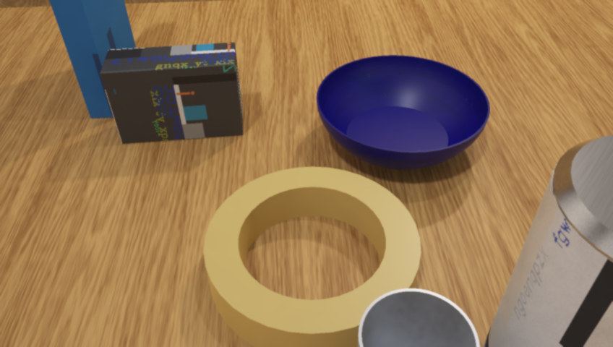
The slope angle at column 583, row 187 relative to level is 0°.
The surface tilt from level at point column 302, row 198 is 90°.
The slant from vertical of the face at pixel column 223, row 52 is 90°.
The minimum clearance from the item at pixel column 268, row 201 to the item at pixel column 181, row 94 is 3 inches.
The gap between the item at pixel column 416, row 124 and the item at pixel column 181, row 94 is 2 inches.
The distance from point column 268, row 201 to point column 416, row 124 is 5 inches.
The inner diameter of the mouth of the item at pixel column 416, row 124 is 4 inches.
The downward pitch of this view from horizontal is 42°.
